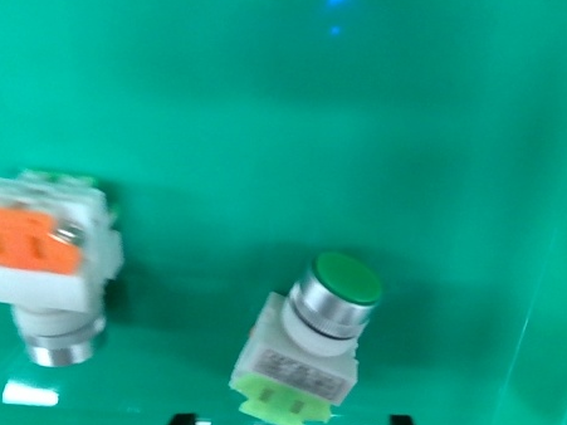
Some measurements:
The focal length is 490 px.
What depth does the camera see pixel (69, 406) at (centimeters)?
22.3
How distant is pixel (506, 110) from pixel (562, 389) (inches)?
3.8
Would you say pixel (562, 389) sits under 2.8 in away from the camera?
Nope
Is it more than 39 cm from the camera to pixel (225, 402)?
Nope
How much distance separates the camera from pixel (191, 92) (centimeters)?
15.2
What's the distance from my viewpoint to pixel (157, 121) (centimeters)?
15.8
